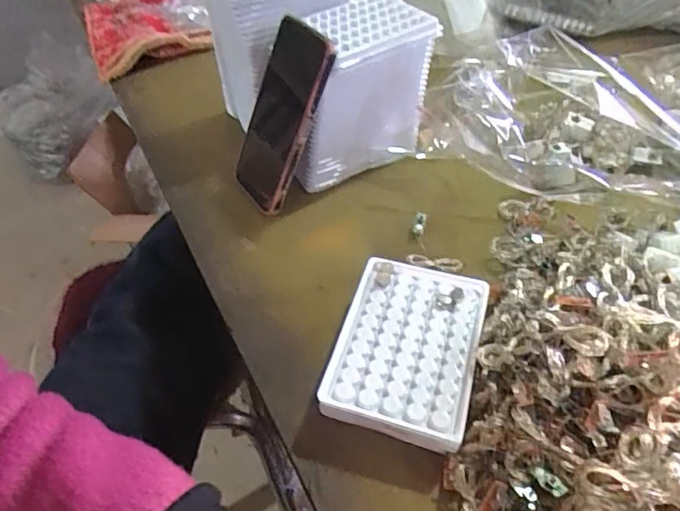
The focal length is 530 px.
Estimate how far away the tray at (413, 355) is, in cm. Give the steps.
Edges: (427, 268), (390, 436)
Physical size ≈ 12.4 cm
Size in pixels = √((427 − 390)² + (436 − 268)²) = 172 px
Distance = focal length × physical size ÷ size in pixels = 530 × 12.4 ÷ 172 = 38.2 cm
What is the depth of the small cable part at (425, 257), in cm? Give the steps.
Edges: (417, 212), (459, 271)
Physical size ≈ 6.4 cm
Size in pixels = √((459 − 417)² + (271 − 212)²) = 72 px
Distance = focal length × physical size ÷ size in pixels = 530 × 6.4 ÷ 72 = 47.1 cm
